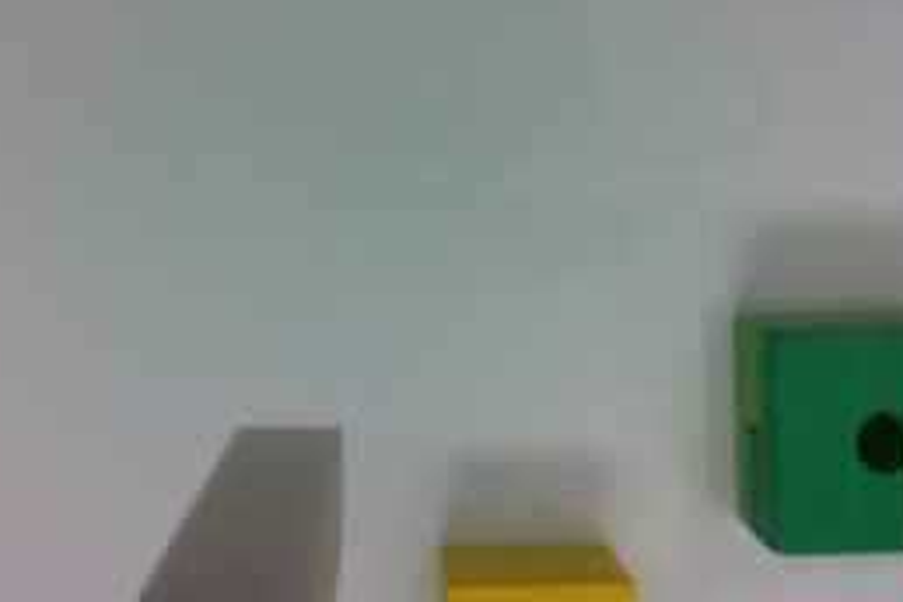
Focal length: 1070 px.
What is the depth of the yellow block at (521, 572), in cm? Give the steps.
Physical size ≈ 4.6 cm
Edges: (442, 572), (624, 572)
Size in pixels = 624 − 442 = 182 px
Depth = focal length × physical size ÷ size in pixels = 1070 × 4.6 ÷ 182 = 27.0 cm
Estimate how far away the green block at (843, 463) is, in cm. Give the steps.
Physical size ≈ 5.8 cm
Edges: (843, 313), (843, 551)
Size in pixels = 551 − 313 = 238 px
Depth = focal length × physical size ÷ size in pixels = 1070 × 5.8 ÷ 238 = 26.1 cm
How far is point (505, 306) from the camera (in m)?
0.29
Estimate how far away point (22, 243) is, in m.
0.29
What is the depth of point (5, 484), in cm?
29.3
